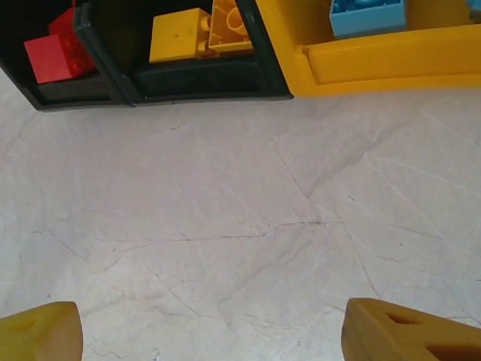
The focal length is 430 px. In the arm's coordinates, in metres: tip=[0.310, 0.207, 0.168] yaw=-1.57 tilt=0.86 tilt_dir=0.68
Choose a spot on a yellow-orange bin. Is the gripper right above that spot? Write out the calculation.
Yellow-orange bin: pixel (445, 50)
Where the gripper would land: (390, 271)
Offset right in the image: about 0.040 m
Offset up in the image: about 0.090 m
Image right, in the arm's axes = (cos(yaw), sin(yaw)) = (cos(-1.57), sin(-1.57)) = (0.001, -1.000)
Image up, in the arm's axes = (-sin(yaw), cos(yaw)) = (1.000, 0.001)
Move = offset right * image right + offset up * image up = 0.040 * (0.001, -1.000) + 0.090 * (1.000, 0.001) = (0.090, -0.040) m
New position = tip + move = (0.310, 0.207) + (0.090, -0.040) = (0.400, 0.167) m
Distance to move = sqrt(0.090^2 + (-0.040)^2) = 0.098 m
Lined up (within 0.02 m)? 0.098 >= 0.02, so no
